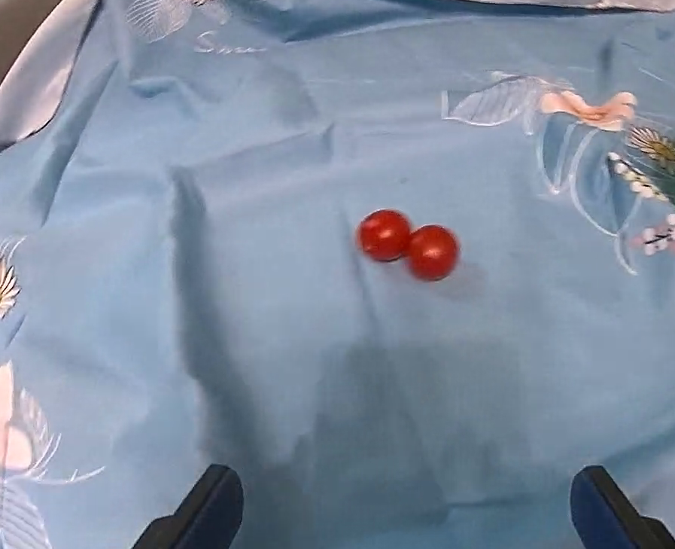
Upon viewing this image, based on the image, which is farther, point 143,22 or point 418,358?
point 143,22

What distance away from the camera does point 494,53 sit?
1.418 feet

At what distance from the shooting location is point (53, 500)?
0.581ft

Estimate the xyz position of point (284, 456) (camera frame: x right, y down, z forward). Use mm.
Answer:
(-25, 77, 186)

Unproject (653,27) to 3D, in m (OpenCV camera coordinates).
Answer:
(0.403, -0.364, 0.457)

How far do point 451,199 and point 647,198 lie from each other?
0.124 metres

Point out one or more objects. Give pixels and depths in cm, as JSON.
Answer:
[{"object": "blue flowered cloth", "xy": [275, 344], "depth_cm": 22.6}]

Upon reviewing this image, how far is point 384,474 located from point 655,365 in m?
0.147

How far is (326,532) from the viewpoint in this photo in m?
0.161

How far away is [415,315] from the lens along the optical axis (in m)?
0.229

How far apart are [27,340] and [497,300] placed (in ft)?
0.910

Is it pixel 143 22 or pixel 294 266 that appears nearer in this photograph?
pixel 294 266

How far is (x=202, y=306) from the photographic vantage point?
232mm

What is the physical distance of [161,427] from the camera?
18.9 cm

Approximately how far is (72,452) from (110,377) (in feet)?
0.146

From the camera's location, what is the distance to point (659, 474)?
0.130m

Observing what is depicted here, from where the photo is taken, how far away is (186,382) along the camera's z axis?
0.181 m

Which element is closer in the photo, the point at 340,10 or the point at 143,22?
the point at 143,22
